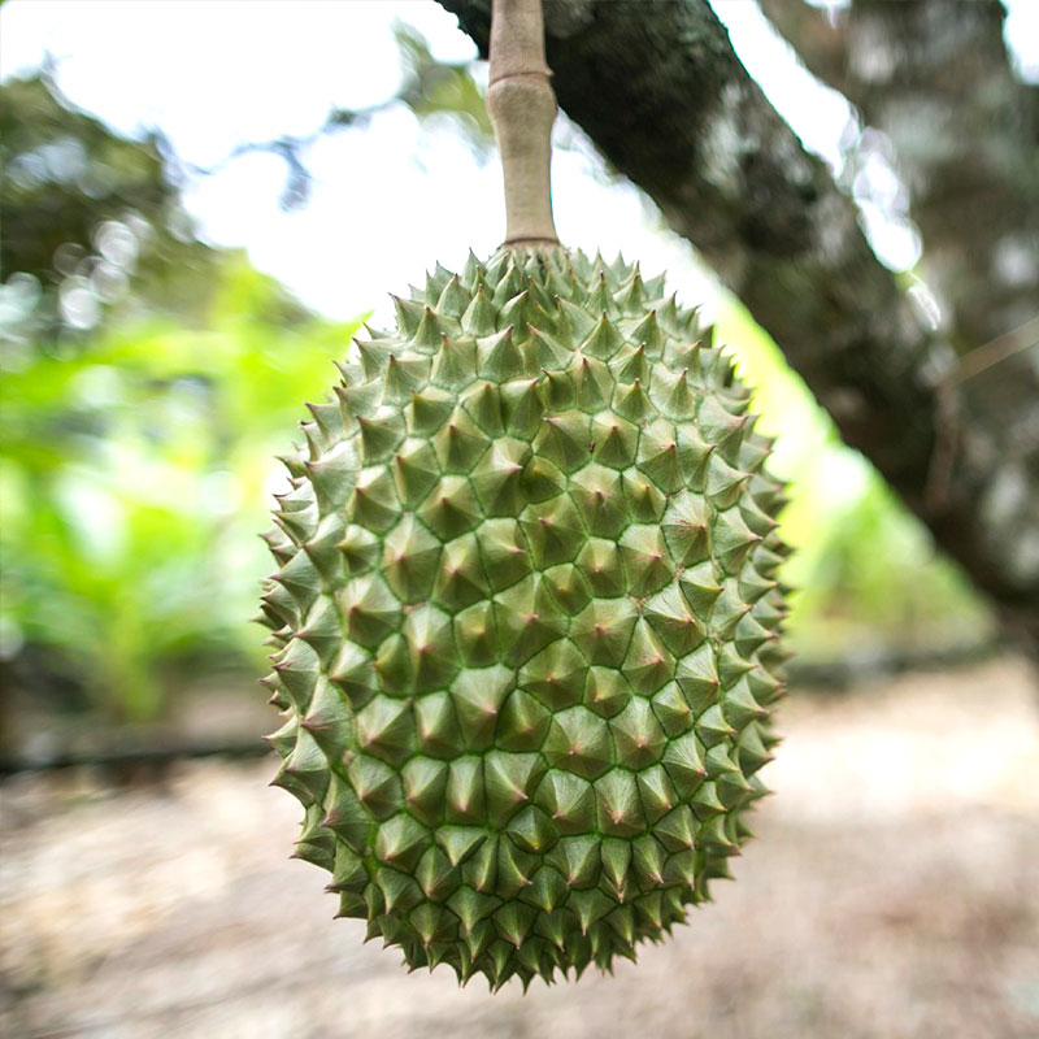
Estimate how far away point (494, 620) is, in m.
0.35
